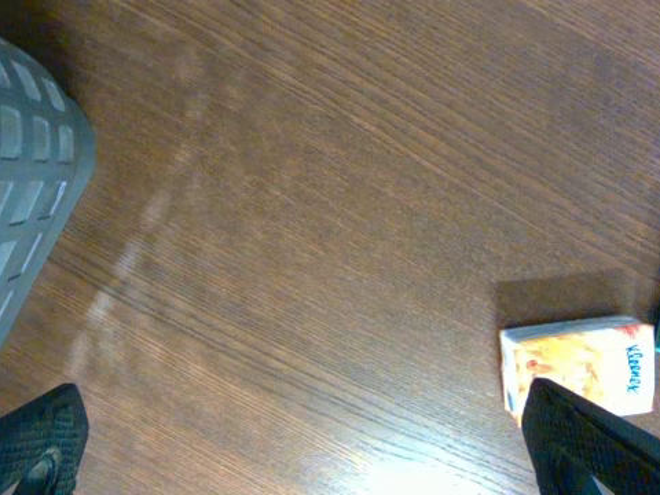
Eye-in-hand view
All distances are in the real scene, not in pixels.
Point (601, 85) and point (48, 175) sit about 30.0 cm from each other.
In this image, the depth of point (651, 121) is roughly 26.3 cm.
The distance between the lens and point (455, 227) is 27.1 cm.
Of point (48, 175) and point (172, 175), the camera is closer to point (48, 175).
